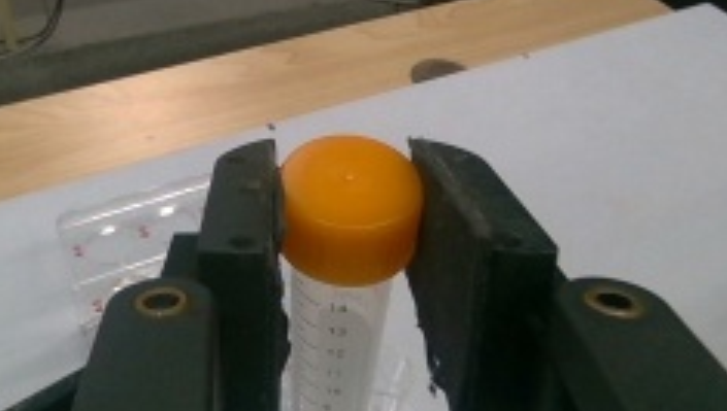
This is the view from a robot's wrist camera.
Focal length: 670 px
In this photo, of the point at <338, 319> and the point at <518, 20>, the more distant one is the point at <518, 20>.
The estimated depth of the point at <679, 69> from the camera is 504 mm.
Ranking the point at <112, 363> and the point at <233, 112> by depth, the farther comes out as the point at <233, 112>.
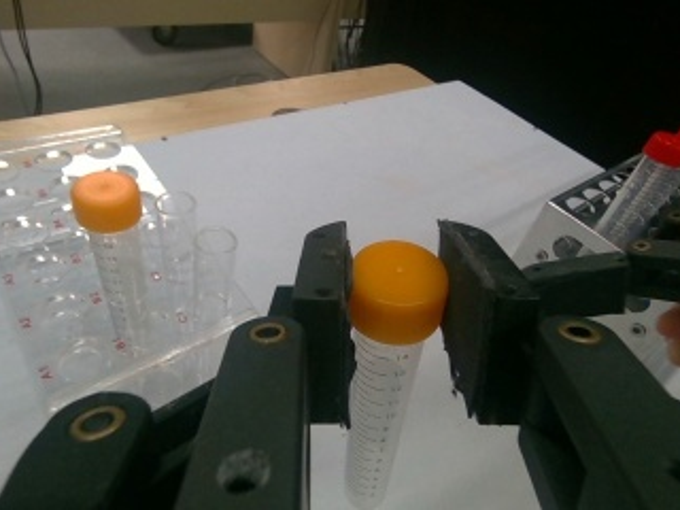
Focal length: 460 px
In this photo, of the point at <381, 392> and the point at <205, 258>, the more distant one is the point at <205, 258>.
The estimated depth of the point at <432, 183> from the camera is 418 mm.
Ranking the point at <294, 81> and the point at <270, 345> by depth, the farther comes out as the point at <294, 81>.
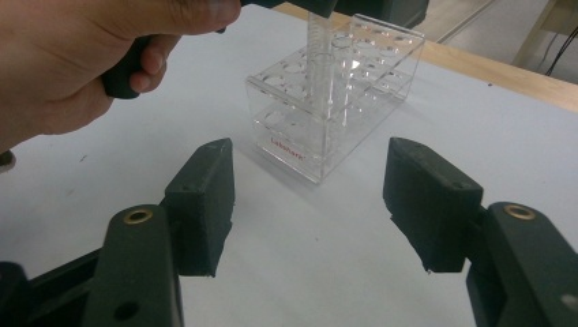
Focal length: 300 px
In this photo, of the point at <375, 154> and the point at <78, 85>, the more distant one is the point at <375, 154>.
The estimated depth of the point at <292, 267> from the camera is 206 mm.
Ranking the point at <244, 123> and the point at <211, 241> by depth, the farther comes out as the point at <244, 123>.
